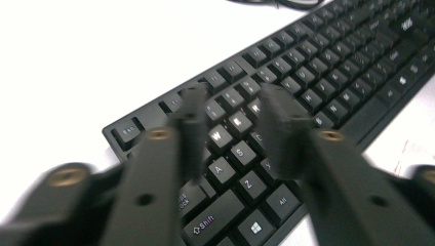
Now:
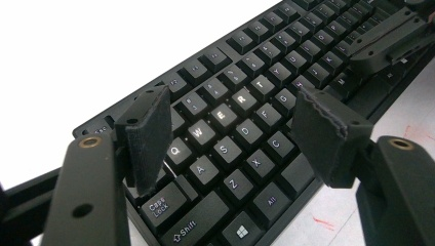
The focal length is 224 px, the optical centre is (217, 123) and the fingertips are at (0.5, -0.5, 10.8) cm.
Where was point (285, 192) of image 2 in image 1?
[295, 194]
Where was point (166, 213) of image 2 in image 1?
[187, 208]
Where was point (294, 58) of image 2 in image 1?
[304, 74]
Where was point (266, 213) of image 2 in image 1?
[277, 212]
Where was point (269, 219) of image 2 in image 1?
[280, 218]
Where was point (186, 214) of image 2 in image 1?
[205, 209]
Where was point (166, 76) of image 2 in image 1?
[188, 84]
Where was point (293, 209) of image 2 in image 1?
[302, 210]
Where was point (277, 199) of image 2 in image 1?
[288, 200]
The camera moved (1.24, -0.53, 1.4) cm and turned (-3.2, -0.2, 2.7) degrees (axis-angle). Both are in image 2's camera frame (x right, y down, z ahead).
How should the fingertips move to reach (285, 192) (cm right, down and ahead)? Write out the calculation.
Match in image 1: (295, 194)
Lens distortion: small
Without the rotation = (295, 194) rotated by (3.2, 0.2, -2.7) degrees = (298, 177)
Disparity in y = 177 − 192 = -15 px
Pixels from centre = 177 − 123 = 54 px
Depth = (focal length × move down − pixels from centre × move ahead) ÷ disparity = (224 × (-0.53) − 54 × 1.4) ÷ (-15) = (-118.72 − 75.6) ÷ (-15) = -194.32 ÷ (-15) = 13.0 cm
Right of the camera = (x − centre x) × depth ÷ focal length = (285 − 217) × 13.0 ÷ 224 = 3.9 cm
Down from the camera = (y − centre y) × depth ÷ focal length = (192 − 123) × 13.0 ÷ 224 = 4.0 cm
From the fingertips = (right, down, depth) − fingertips = (3.9, 4.0, 13.0) − (0.5, -0.5, 10.8) = (3.4, 4.5, 2.2) cm
If I closed now, would that point be between the fingertips? no
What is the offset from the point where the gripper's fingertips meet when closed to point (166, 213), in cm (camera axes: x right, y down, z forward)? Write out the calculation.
Match in image 1: (187, 208)
Lens distortion: small
Without the rotation = (187, 208) rotated by (3.2, 0.2, -2.7) degrees = (192, 195)
Disparity in x = 192 − 166 = 26 px
Pixels from centre = 192 − 217 = -25 px
Depth = (focal length × move right − pixels from centre × move ahead) ÷ disparity = (224 × 1.24 − (-25) × 1.4) ÷ 26 = (277.76 − (-35)) ÷ 26 = 312.76 ÷ 26 = 12.0 cm
Right of the camera = (x − centre x) × depth ÷ focal length = (166 − 217) × 12.0 ÷ 224 = -2.7 cm
Down from the camera = (y − centre y) × depth ÷ focal length = (213 − 123) × 12.0 ÷ 224 = 4.8 cm
From the fingertips = (right, down, depth) − fingertips = (-2.7, 4.8, 12.0) − (0.5, -0.5, 10.8) = (-3.2, 5.3, 1.2) cm
If I closed now, would that point be between the fingertips? no
